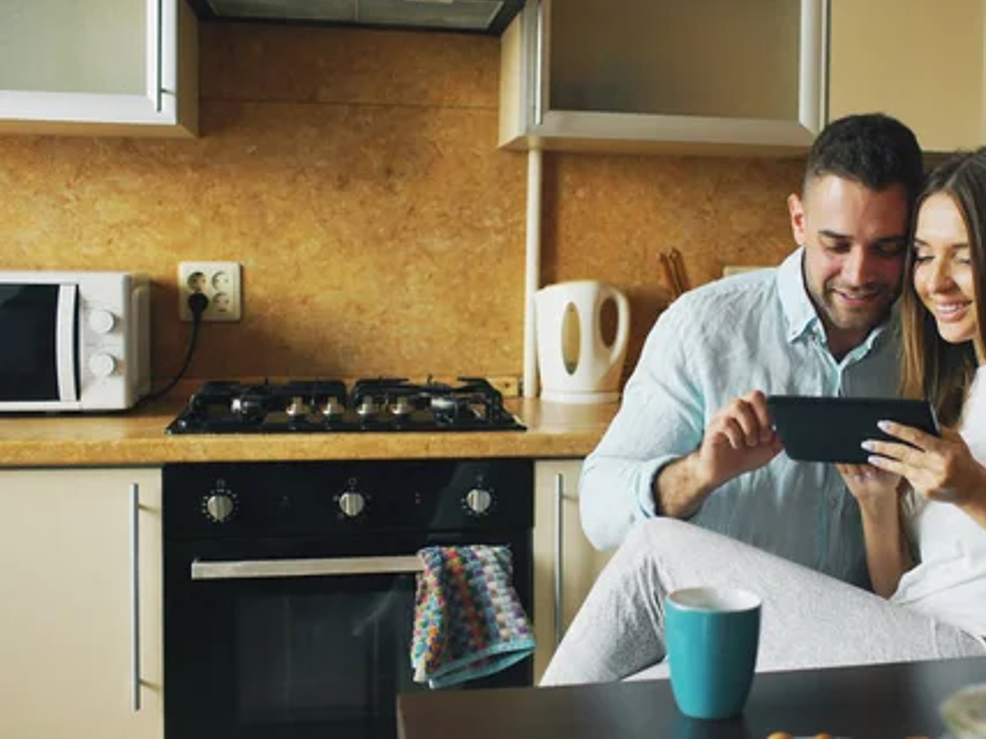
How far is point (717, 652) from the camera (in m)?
1.06
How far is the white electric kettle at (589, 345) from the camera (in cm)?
279.1
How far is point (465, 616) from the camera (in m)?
2.27
